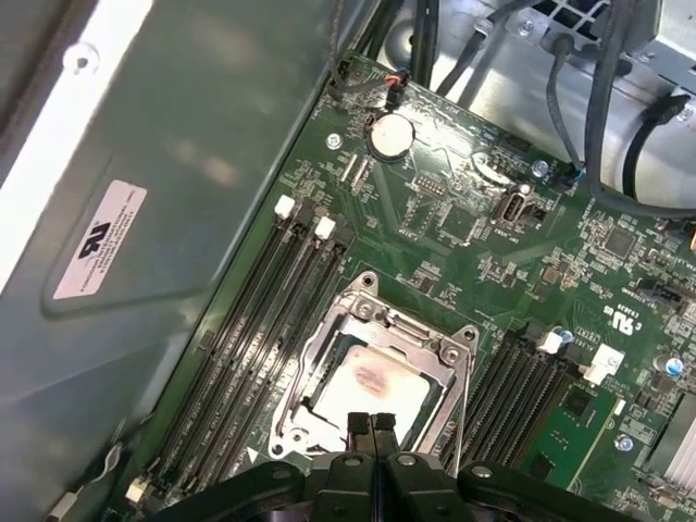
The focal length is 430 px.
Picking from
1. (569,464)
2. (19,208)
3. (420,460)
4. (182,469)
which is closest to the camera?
(19,208)

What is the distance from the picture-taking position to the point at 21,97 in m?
0.061

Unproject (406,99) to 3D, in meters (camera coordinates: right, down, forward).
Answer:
(0.029, -0.081, 0.209)

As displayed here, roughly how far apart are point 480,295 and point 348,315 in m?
0.065

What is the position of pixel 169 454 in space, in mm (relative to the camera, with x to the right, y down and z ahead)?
(-86, 92, 208)

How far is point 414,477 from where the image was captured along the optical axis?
0.104 metres

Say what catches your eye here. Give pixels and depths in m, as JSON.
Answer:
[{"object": "thin metal lever", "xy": [463, 414], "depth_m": 0.208}, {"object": "cpu cover", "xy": [407, 327], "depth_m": 0.203}]

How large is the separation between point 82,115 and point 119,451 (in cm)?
18.4

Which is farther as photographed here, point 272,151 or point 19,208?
point 272,151

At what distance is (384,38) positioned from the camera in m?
0.225

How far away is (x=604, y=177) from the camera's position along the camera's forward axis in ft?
0.727

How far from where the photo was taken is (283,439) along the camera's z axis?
20.8 cm

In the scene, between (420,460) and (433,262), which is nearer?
(420,460)

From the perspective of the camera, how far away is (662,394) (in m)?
0.209

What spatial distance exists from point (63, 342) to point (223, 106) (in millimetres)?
77

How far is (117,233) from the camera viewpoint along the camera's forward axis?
0.348ft

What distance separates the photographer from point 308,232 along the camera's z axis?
0.661ft

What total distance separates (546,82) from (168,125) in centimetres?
19.9
